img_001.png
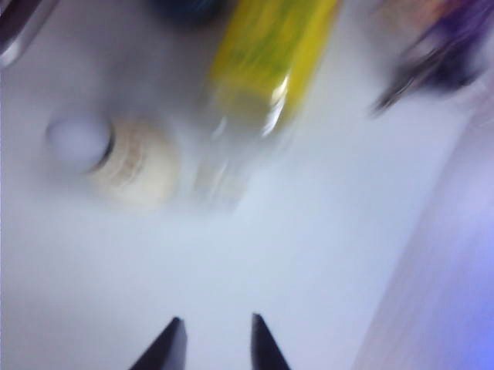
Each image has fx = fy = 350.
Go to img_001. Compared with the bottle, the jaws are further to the right in the image.
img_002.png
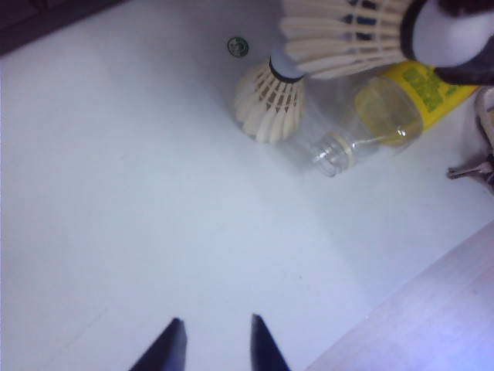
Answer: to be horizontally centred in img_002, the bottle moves left.
